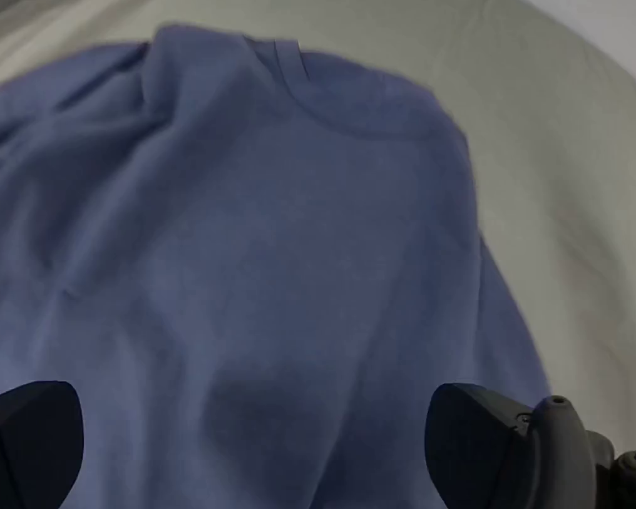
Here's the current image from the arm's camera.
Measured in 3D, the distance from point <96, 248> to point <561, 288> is 300 mm.
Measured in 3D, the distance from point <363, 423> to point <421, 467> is 37 mm.
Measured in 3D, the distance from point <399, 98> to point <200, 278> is 199 mm.
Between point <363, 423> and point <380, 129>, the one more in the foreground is point <363, 423>.
